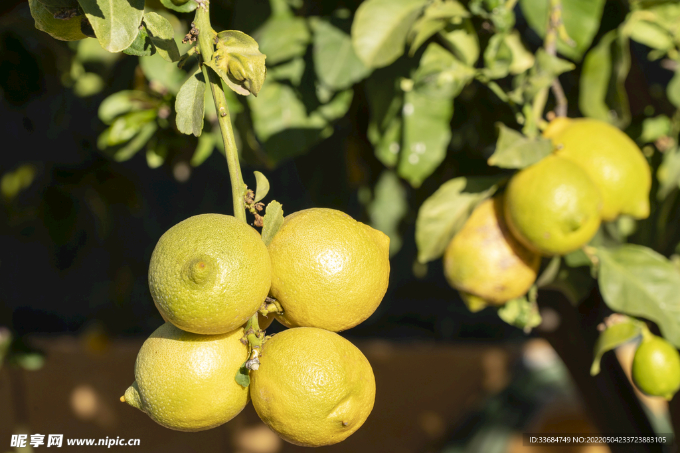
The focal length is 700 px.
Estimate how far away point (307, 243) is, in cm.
41.2
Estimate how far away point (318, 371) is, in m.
0.39
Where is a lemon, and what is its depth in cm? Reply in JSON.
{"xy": [189, 378], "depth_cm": 39.9}
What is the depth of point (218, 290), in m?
0.37
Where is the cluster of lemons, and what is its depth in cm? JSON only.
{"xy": [288, 359], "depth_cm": 39.2}
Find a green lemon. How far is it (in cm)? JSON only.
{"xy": [208, 274], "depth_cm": 37.3}
